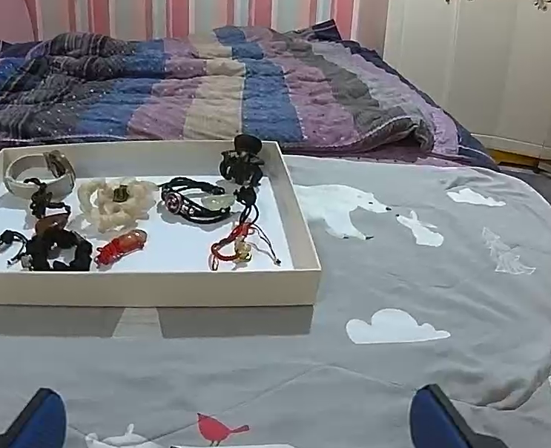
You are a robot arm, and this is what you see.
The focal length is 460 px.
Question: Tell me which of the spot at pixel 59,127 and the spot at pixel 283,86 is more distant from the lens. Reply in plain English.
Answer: I think the spot at pixel 283,86.

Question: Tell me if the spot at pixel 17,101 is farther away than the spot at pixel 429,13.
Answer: No.

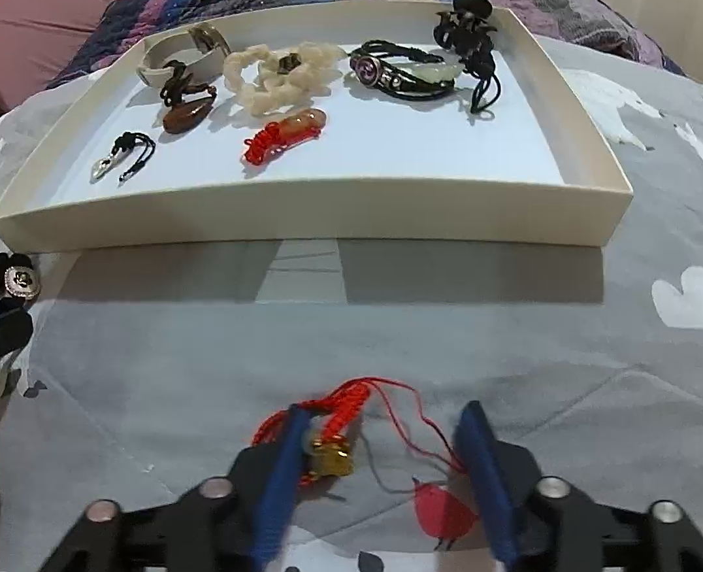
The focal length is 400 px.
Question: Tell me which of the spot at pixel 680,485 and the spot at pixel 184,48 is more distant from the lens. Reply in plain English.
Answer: I think the spot at pixel 184,48.

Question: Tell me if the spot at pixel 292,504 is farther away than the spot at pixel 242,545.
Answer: Yes.

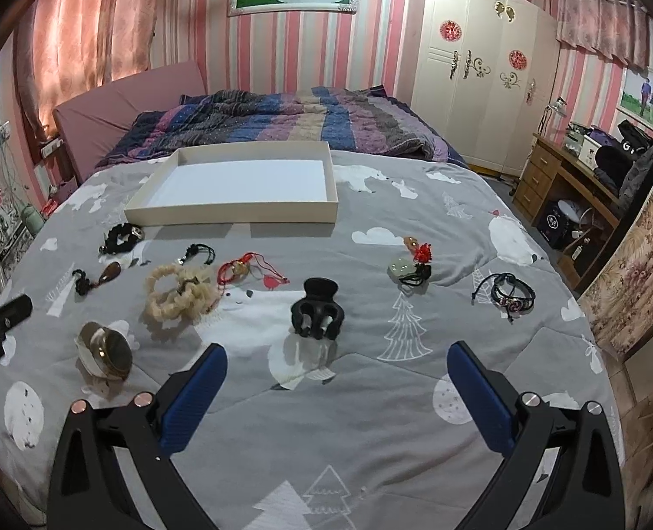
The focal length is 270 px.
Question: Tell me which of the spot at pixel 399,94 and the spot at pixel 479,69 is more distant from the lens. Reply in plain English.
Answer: I think the spot at pixel 399,94.

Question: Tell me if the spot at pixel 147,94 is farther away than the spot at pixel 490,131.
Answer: No.

